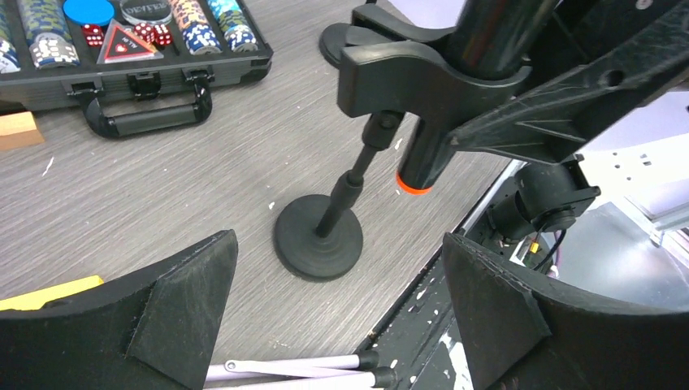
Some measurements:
Operator: For alignment with the yellow block at x=29, y=301, what lateral step should the arm take? Roughly is fine.
Robot: 265 millimeters left
Operator: How far should you strafe to line up with the black stand at x=319, y=236? Roughly is fine.
Robot: 26 millimeters left
Operator: If we only count the gripper's forward direction, how far is the yellow block at x=29, y=301 from the fingertips? Roughly is fine.
Robot: 41 millimeters
